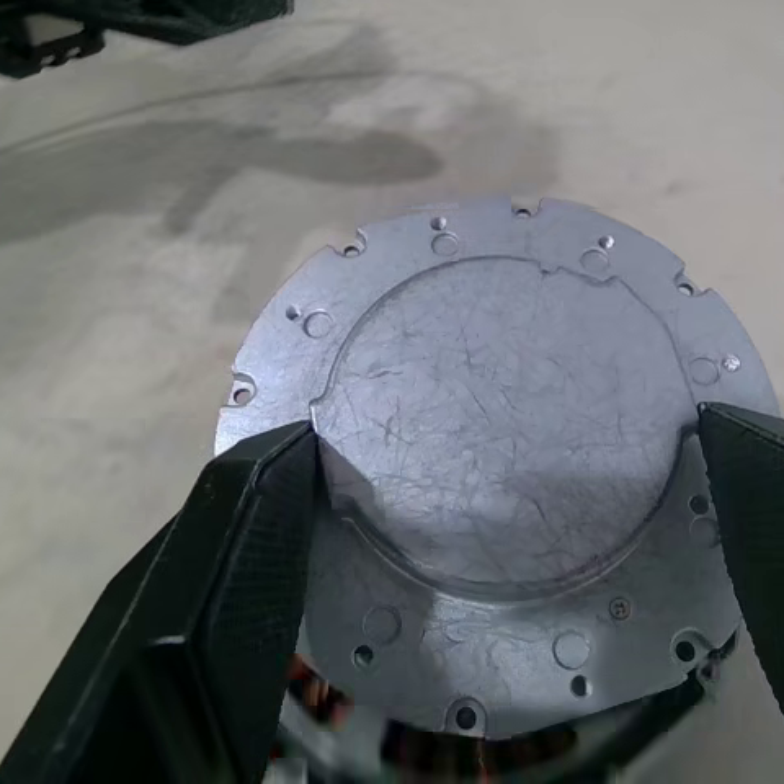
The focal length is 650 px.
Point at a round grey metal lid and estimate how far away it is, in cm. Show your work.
Pixel: (500, 368)
Edge pixels: (403, 217), (622, 701)
Apparent size = √((622 − 403)² + (701 − 217)²) = 531 px
True size ≈ 8.4 cm
Distance from the camera = focal length × true size ÷ apparent size = 650 × 8.4 ÷ 531 = 10.3 cm
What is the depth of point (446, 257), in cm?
11.0
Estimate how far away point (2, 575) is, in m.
0.144
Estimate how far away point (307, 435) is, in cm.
9.4
